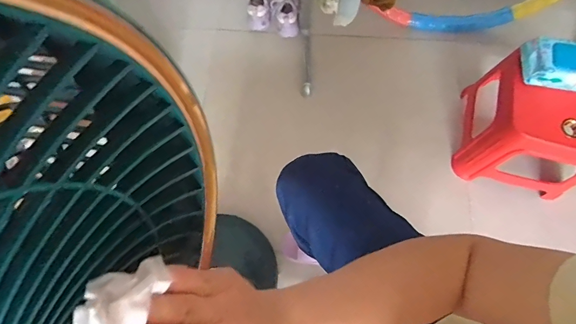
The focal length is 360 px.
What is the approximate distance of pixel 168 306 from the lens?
17.7 cm

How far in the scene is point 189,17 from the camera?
4.221 ft

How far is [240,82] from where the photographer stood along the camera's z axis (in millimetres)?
1423

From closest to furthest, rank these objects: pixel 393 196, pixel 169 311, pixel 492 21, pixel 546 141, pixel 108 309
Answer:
pixel 108 309 < pixel 169 311 < pixel 546 141 < pixel 492 21 < pixel 393 196

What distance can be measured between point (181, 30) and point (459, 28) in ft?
3.17

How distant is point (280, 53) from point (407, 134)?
562 mm

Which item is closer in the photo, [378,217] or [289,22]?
[378,217]

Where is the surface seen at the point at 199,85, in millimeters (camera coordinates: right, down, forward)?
(-344, -301, 1401)

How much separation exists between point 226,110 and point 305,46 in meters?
0.41

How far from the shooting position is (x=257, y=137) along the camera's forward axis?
152.0cm

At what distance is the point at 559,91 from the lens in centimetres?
76.2

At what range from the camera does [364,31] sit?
1.19 metres

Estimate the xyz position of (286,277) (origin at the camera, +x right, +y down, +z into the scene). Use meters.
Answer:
(-0.003, 0.299, 0.942)

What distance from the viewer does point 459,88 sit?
1136 mm

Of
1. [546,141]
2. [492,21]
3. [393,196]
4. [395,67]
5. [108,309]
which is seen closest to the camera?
[108,309]

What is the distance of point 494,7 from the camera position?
3.919 ft

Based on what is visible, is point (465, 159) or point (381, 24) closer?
point (465, 159)

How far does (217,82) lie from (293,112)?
32.5 cm

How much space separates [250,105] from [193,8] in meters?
0.41

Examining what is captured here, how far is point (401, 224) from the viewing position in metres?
0.57

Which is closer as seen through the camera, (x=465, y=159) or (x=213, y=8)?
(x=465, y=159)

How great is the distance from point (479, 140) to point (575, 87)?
228 mm

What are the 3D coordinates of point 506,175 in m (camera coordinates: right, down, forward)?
(0.563, 0.034, 0.902)
